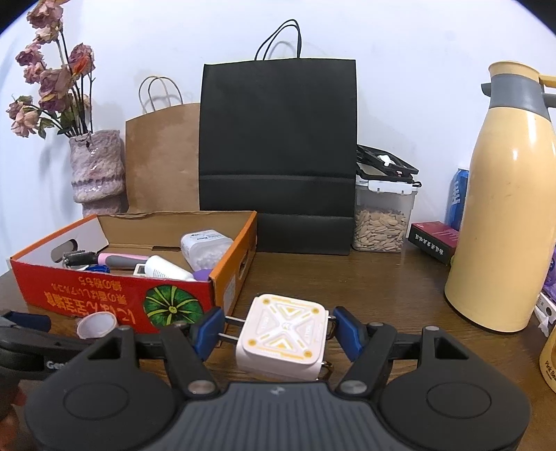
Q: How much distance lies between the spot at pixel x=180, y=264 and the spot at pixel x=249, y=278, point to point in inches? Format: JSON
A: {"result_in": 4.5}
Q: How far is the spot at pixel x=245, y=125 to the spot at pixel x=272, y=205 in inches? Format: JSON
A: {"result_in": 5.4}
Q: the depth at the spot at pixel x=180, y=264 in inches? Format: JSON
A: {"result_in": 14.7}
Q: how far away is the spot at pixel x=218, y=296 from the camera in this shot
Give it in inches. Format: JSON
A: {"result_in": 8.1}
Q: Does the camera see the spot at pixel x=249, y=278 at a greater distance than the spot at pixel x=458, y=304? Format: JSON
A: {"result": true}
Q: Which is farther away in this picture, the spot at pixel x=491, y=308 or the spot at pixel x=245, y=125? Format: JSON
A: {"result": "spot at pixel x=245, y=125"}
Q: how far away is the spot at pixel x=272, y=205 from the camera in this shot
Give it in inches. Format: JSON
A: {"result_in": 15.9}
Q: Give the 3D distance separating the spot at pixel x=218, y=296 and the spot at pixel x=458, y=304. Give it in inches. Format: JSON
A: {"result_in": 10.7}
